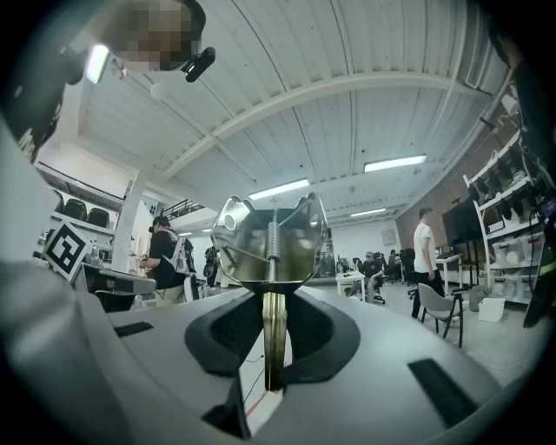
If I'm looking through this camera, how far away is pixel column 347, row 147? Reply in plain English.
The distance from the camera to pixel column 347, row 147 is 192 cm.
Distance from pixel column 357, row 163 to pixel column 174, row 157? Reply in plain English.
The distance from pixel column 174, row 157 to pixel column 357, row 163 is 354 cm.
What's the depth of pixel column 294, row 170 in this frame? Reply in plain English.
From where the picture was taken, pixel column 294, row 170 is about 256 cm away.
